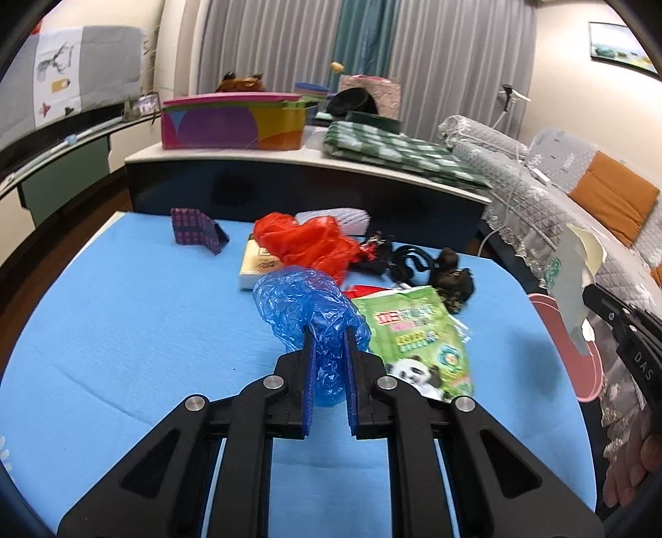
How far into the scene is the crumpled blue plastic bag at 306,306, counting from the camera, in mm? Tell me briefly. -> Estimated at 126 mm.
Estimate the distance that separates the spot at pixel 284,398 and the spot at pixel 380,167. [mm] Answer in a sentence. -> It's about 317 mm.
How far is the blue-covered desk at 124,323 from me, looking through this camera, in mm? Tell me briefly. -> Depth: 187 mm.
